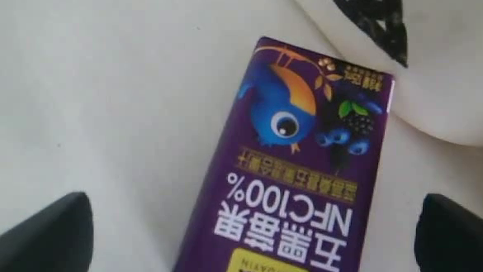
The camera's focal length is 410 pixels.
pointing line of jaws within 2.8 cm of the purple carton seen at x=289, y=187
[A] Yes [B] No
[A] Yes
